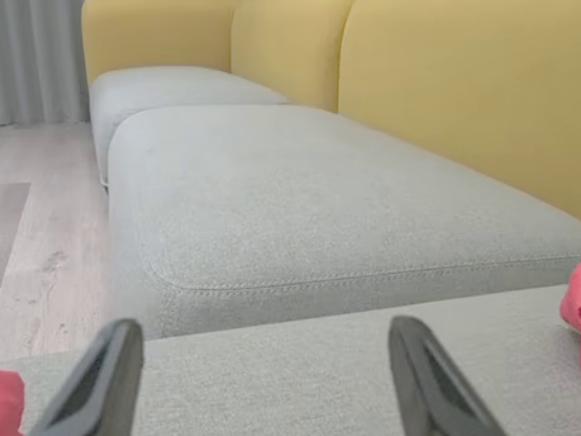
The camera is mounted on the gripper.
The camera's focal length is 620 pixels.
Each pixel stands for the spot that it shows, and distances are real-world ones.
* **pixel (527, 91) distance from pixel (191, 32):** 1.983 metres
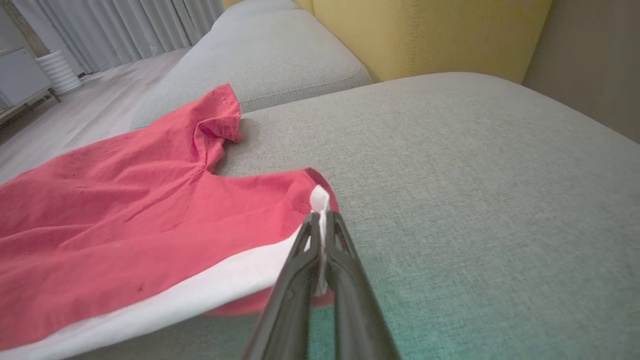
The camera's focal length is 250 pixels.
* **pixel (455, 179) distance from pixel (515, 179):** 0.045 metres
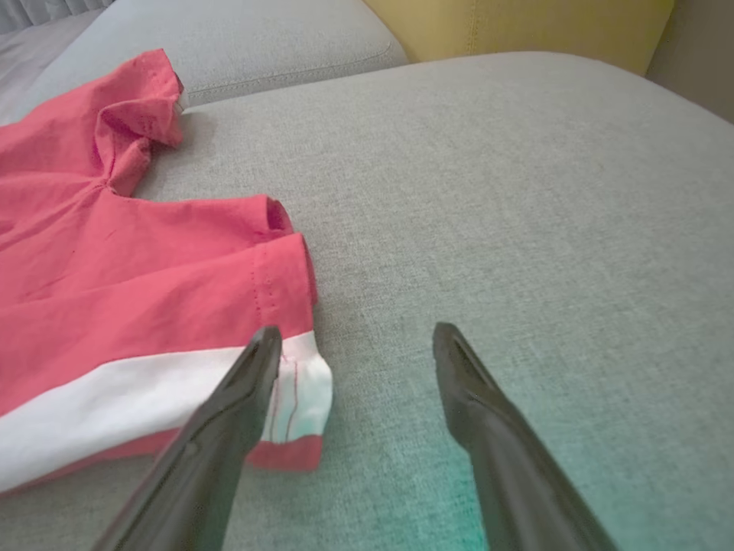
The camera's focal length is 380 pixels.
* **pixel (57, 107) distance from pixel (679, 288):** 0.336 metres
